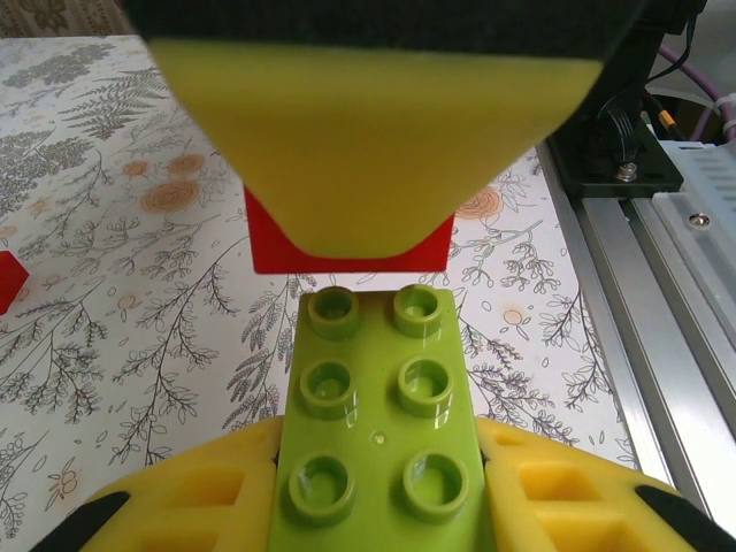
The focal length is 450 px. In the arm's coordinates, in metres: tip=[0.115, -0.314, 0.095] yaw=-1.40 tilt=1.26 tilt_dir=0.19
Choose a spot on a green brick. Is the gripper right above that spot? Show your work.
Green brick: at (382, 465)
Where the gripper would land: (380, 440)
Gap right in the image ≈ 0.001 m
Gap up in the image ≈ -0.015 m
Image right, in the arm's axes = (cos(yaw), sin(yaw)) = (cos(-1.40), sin(-1.40)) = (0.170, -0.985)
Image up, in the arm's axes = (-sin(yaw), cos(yaw)) = (0.985, 0.170)
Move = gap right × image right + gap up × image up = 0.001 × (0.170, -0.985) + (-0.015) × (0.985, 0.170) = (-0.015, -0.004) m
Target = tip + move = (0.115, -0.314) + (-0.015, -0.004) = (0.100, -0.318) m
Distance to move = √((-0.015)² + (-0.004)²) = 0.016 m
Lined up (within 0.02 m)? 0.016 < 0.02, so yes
